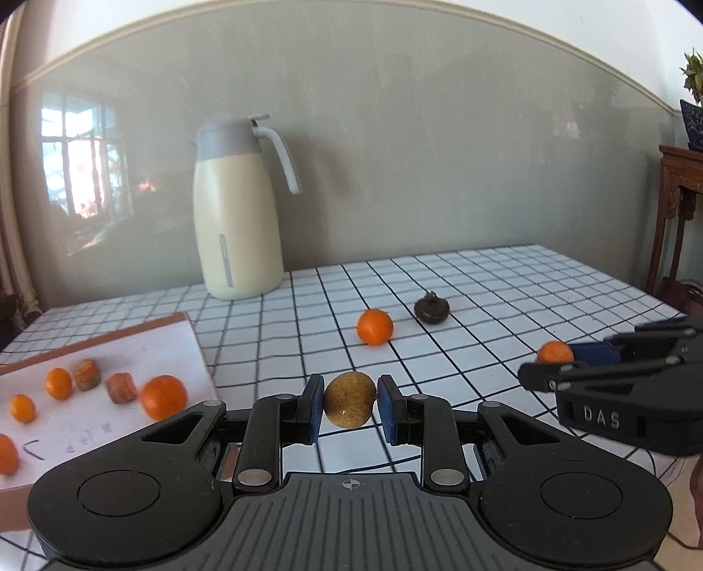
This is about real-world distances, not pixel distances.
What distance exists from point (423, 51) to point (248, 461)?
0.733 meters

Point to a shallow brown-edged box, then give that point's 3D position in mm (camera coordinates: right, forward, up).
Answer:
(132, 332), at (-253, 319, -33)

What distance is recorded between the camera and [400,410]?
0.100 meters

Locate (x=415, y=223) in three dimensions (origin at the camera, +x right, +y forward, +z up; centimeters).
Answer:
(13.2, 65.6, 16.5)

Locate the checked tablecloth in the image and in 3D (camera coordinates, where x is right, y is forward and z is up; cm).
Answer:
[505,299], at (22.3, 44.2, 0.7)

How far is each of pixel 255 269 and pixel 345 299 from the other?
0.472 ft

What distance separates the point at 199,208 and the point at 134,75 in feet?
1.187

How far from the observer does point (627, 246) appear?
0.829 metres

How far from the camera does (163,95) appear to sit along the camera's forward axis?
0.455m

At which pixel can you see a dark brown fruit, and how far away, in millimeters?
(432, 309), 384 millimeters

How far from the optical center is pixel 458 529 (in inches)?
1.78

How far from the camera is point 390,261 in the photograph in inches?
24.46

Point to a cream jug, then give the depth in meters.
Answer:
(237, 211), 0.444 meters

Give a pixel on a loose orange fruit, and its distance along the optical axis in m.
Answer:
(375,327), 0.344 m

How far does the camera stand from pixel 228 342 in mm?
376

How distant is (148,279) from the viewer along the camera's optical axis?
581 millimetres

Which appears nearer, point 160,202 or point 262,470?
point 262,470

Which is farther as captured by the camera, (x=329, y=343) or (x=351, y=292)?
(x=351, y=292)

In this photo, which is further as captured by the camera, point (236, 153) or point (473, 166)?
point (473, 166)

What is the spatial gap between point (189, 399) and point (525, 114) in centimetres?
84.5

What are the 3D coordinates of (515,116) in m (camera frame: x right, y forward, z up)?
(0.377, 0.603, 0.432)

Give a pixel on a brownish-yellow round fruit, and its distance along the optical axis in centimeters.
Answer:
[349, 404], 13.5 centimeters

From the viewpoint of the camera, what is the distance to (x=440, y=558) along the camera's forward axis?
0.039 metres
